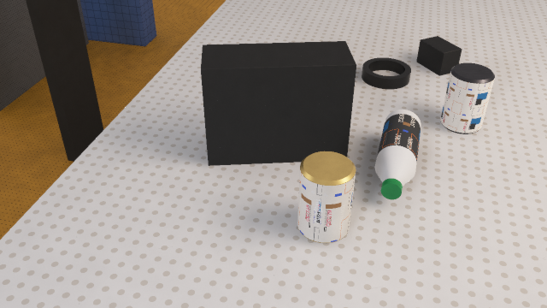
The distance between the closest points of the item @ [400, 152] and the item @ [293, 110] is 5.0 centimeters.
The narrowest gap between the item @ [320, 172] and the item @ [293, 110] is 12.2 centimeters.
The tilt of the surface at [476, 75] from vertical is 89 deg.
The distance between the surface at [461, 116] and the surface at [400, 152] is 20.5 centimeters.
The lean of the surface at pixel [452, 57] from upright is 0 deg.
